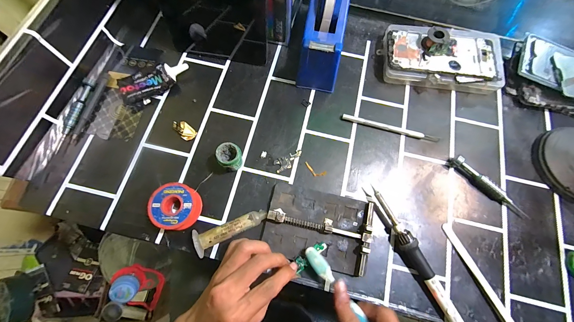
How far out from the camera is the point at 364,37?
0.405 meters

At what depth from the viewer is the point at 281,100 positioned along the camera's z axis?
1.190ft

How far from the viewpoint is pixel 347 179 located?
1.066 feet

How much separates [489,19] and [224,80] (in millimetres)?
445

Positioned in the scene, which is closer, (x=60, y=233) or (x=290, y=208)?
(x=290, y=208)

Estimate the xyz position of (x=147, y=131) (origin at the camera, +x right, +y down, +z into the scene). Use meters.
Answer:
(-0.195, -0.042, 0.337)

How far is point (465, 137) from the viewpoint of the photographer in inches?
13.78

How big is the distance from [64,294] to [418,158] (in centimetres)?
116.1

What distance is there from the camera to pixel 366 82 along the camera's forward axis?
376mm

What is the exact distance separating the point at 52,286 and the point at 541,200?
50.48 inches

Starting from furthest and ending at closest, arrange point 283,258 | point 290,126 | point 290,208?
point 290,126 > point 290,208 > point 283,258

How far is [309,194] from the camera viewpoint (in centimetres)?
31.2

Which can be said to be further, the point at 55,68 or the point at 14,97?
the point at 55,68

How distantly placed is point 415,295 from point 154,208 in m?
0.323

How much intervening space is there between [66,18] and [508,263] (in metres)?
0.637

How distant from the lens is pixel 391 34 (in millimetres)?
373

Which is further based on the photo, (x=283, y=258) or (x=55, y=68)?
(x=55, y=68)

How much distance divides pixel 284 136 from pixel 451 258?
26.3cm

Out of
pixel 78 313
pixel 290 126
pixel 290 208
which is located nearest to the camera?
pixel 290 208

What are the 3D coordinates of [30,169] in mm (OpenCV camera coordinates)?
(-322, 11, 303)

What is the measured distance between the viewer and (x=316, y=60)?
1.052 feet

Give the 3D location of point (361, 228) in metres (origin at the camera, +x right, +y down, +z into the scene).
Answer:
(0.092, 0.084, 0.298)

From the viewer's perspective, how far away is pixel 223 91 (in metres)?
0.364
